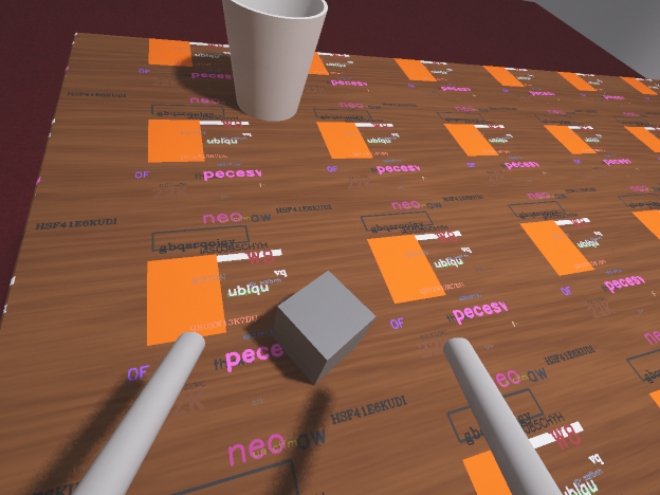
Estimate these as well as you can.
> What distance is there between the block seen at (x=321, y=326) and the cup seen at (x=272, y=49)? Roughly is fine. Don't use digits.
Twenty-three centimetres
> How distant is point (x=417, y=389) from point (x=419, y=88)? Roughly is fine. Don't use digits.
Thirty-nine centimetres
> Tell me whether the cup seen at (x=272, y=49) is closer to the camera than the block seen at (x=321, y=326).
No
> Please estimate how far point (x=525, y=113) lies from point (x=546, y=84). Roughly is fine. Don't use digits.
Fourteen centimetres
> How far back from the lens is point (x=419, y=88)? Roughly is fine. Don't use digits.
Forty-seven centimetres
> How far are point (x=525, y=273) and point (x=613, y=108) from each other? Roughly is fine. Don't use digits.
Forty-six centimetres
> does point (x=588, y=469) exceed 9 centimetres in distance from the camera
Yes
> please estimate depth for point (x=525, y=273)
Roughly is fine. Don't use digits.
Thirty centimetres
